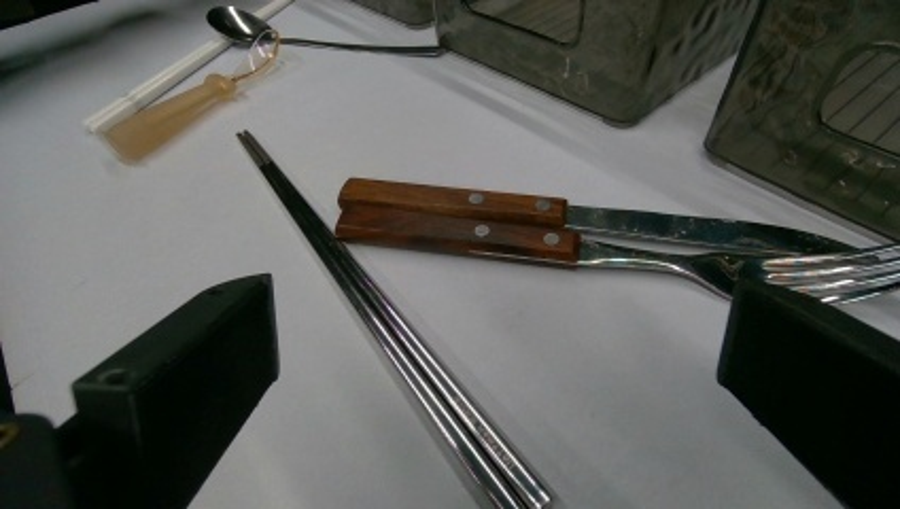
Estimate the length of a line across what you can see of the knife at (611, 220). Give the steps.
Real span ~ 19.5 cm
Edges: (341, 191), (852, 247)
Span in pixels = sqrt((852 - 341)**2 + (247 - 191)**2) = 514 px
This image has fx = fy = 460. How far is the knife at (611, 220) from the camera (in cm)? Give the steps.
Distance = focal length * real span / span in pixels = 460 * 19.5 / 514 = 17.5 cm
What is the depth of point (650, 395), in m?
0.139
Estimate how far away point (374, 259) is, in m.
0.188
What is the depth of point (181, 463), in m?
0.061
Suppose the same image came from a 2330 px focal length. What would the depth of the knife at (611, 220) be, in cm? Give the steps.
Distance = focal length * real span / span in pixels = 2330 * 19.5 / 514 = 88.4 cm
